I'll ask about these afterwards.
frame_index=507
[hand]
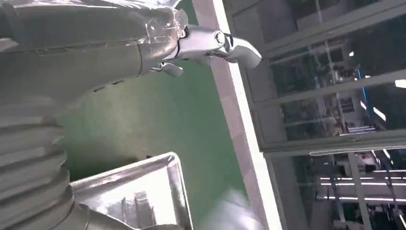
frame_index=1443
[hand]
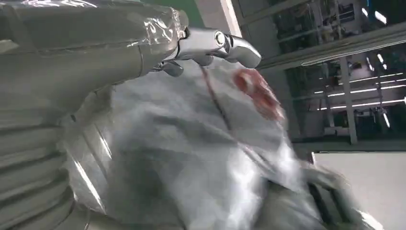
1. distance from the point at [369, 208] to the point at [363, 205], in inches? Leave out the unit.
2.4
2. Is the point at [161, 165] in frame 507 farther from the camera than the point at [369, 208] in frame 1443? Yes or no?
No.
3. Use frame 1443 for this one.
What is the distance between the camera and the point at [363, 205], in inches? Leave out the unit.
84.1
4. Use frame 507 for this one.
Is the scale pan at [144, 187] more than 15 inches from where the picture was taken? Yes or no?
No.
